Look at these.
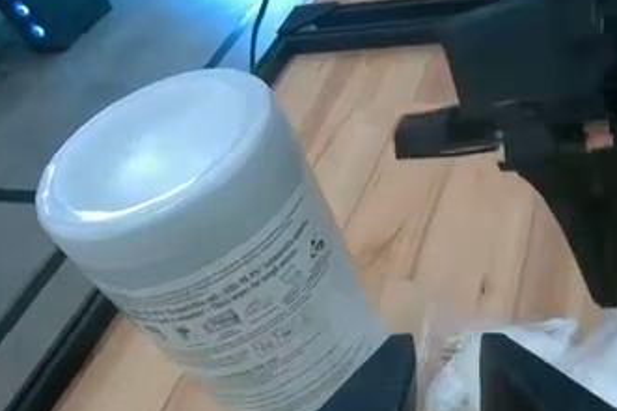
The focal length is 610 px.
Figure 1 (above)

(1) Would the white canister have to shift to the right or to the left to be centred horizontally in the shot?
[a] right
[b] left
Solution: [a] right
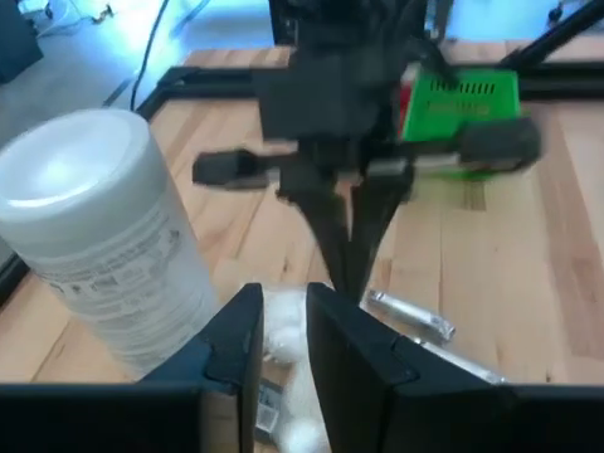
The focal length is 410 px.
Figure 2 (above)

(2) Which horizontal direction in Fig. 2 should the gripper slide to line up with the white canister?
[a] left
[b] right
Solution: [a] left
